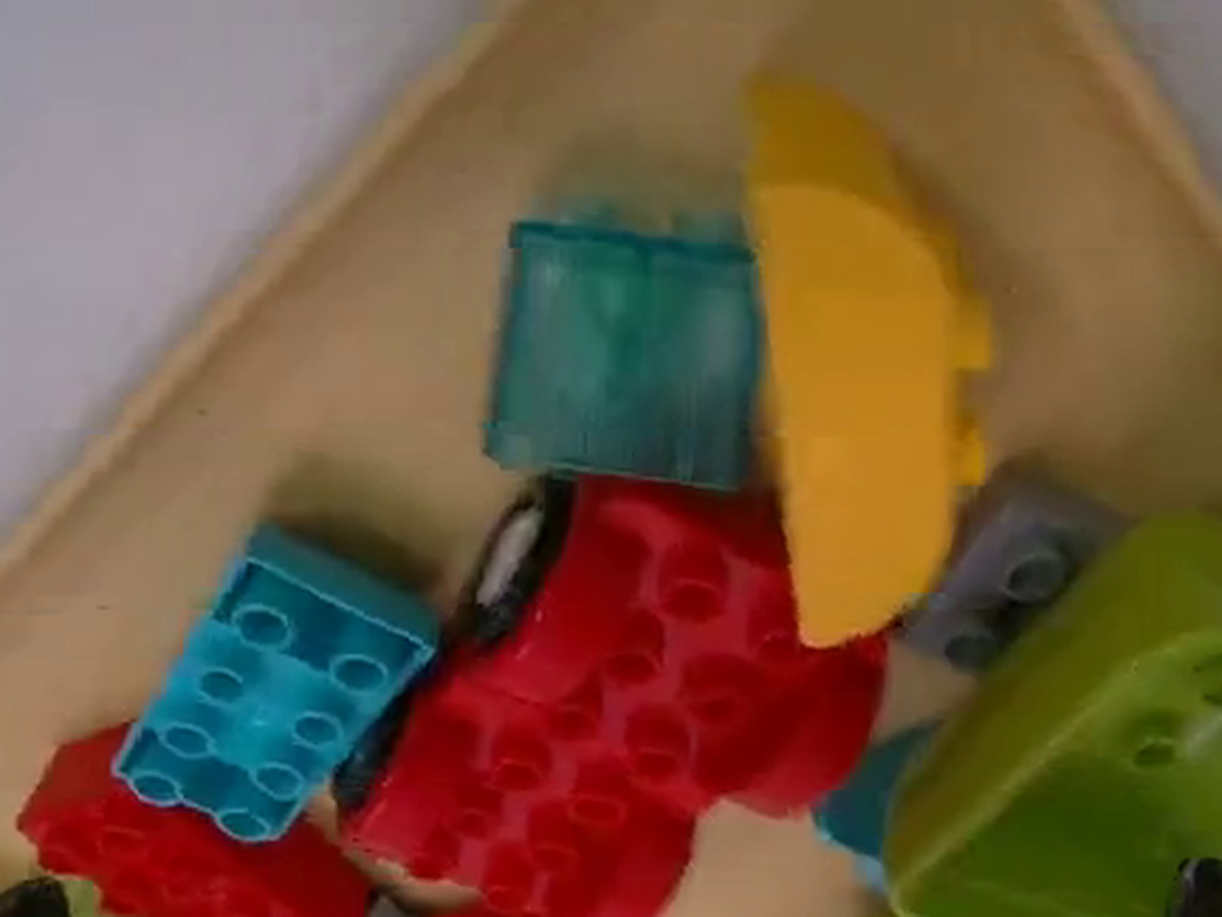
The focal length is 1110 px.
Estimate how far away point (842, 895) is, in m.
0.242
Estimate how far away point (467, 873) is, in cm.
20.1
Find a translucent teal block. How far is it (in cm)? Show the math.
Position in the image: (625, 354)
Opposite edges: (614, 472), (639, 231)
Size in pixels = sqrt((639 - 614)^2 + (472 - 231)^2) = 242 px
Real size ≈ 3.1 cm
Distance from the camera = focal length * real size / size in pixels = 1110 * 3.1 / 242 = 14.2 cm
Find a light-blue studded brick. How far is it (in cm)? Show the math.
Position in the image: (275, 681)
Opposite edges: (187, 640), (358, 745)
Size in pixels = sqrt((358 - 187)^2 + (745 - 640)^2) = 201 px
Real size ≈ 3.2 cm
Distance from the camera = focal length * real size / size in pixels = 1110 * 3.2 / 201 = 17.7 cm
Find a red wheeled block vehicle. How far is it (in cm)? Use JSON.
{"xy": [619, 687], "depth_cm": 16.7}
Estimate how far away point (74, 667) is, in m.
0.207
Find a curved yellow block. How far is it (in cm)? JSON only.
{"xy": [850, 382], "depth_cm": 12.5}
